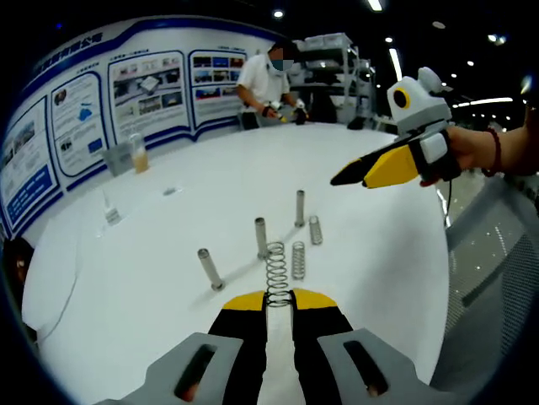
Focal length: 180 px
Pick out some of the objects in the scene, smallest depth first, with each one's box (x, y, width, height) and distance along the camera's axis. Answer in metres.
- metal rod: [198, 248, 27, 43], 0.160 m
- metal rod: [255, 218, 13, 42], 0.200 m
- metal rod: [295, 190, 10, 38], 0.273 m
- clear plastic bottle: [130, 133, 19, 41], 0.584 m

